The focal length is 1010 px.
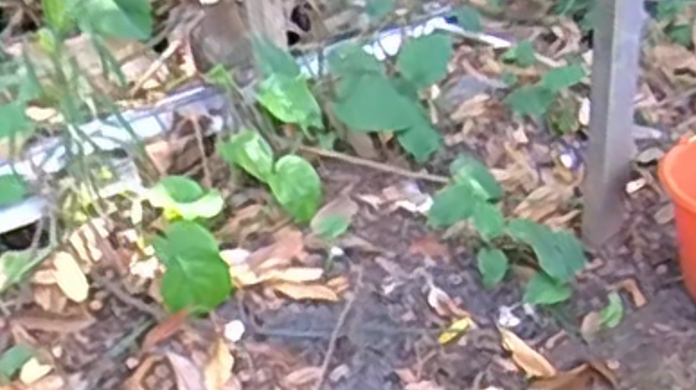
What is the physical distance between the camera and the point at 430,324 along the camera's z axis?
1334mm

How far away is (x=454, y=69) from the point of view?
1808mm

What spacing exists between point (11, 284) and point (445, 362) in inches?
22.00

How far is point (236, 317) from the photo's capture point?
1.348 m

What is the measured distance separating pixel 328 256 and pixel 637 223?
46.5 centimetres

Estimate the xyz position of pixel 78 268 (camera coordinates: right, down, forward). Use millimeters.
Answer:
(-345, 100, 1406)

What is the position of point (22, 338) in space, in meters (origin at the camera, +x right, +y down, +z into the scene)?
(-0.395, 0.181, 1.331)

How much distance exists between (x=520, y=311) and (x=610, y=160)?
25.5 cm

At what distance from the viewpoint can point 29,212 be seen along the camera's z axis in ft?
4.661

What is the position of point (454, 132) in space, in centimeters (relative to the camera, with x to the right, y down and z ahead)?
(17.6, -10.3, 167.9)

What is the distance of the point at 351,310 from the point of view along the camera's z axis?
52.13 inches

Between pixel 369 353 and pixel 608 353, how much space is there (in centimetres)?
31.4

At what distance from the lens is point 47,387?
4.193ft

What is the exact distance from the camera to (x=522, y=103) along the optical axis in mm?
1715

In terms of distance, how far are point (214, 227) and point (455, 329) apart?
393mm

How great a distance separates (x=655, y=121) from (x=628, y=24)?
0.470 meters

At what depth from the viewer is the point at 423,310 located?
1.355m

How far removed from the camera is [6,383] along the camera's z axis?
1.268m
